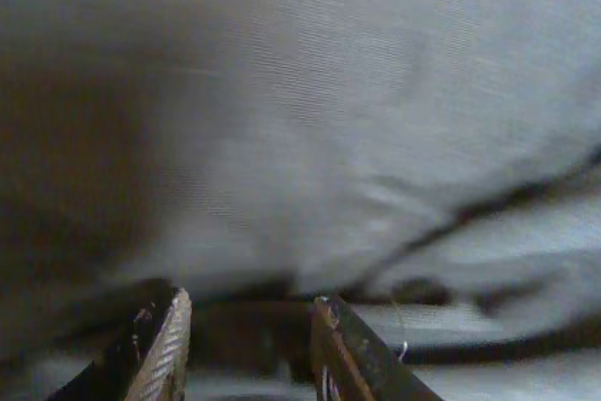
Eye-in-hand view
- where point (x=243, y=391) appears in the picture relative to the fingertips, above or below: Below.
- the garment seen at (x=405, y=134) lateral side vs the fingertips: Right.
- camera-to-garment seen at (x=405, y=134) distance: 0.128 m.
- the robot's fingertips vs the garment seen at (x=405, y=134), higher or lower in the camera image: Lower.
